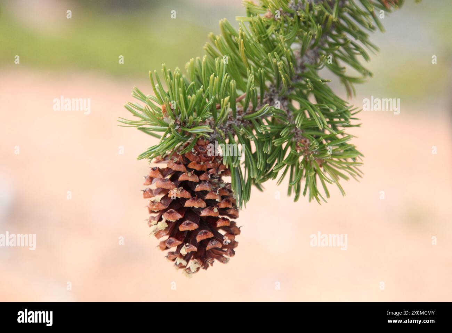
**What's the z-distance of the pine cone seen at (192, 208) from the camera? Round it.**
Roughly 30 centimeters.

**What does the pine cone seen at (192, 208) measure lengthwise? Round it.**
Roughly 7 centimeters.

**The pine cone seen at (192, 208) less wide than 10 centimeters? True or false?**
True.

